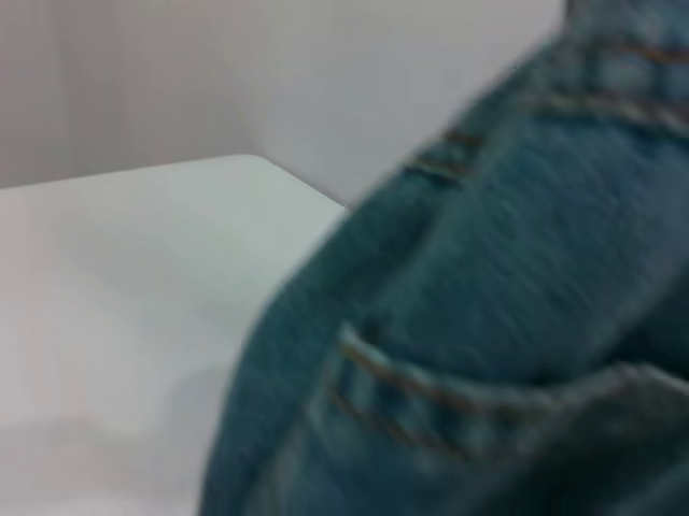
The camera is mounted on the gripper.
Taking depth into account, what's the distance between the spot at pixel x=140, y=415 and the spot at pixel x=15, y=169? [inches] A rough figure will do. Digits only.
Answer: 32
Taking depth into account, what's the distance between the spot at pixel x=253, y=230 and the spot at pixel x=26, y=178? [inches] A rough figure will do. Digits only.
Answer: 25
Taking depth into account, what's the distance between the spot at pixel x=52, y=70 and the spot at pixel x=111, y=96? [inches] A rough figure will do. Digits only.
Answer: 4
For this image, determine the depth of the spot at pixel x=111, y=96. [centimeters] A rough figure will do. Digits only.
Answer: 99
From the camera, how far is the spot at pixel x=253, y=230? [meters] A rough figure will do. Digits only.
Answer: 0.57
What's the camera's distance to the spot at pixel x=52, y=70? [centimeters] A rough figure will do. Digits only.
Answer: 101
